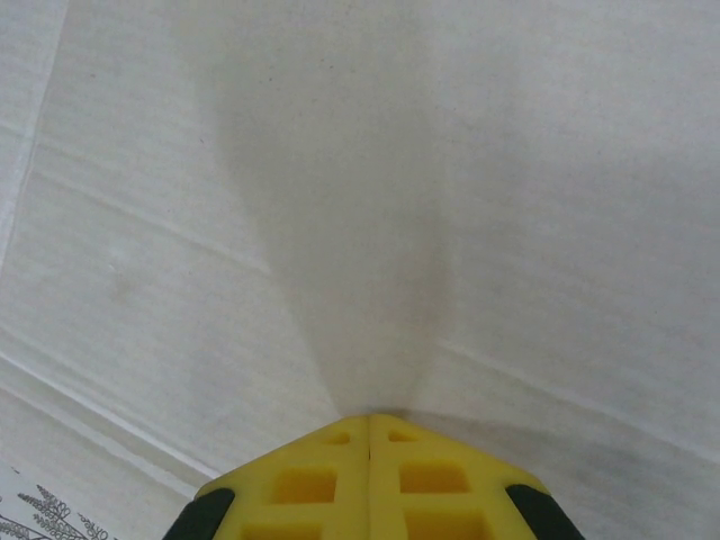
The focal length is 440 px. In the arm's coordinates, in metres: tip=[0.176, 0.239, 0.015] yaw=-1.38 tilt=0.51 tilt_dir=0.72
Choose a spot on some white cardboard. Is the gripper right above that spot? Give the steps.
White cardboard: at (290, 216)
Spot straight below the gripper: (373, 430)
Offset right in the image ≈ -0.017 m
Offset up in the image ≈ 0.048 m
Image right, in the arm's axes = (cos(yaw), sin(yaw)) = (cos(-1.38), sin(-1.38)) = (0.190, -0.982)
Image up, in the arm's axes = (-sin(yaw), cos(yaw)) = (0.982, 0.190)
Move = offset right × image right + offset up × image up = -0.017 × (0.190, -0.982) + 0.048 × (0.982, 0.190) = (0.044, 0.026) m
Goal = tip + move = (0.176, 0.239) + (0.044, 0.026) = (0.220, 0.265) m
Length of the move = √(0.044² + 0.026²) = 0.051 m
Lined up (within 0.02 m)? 0.051 ≥ 0.02, so no
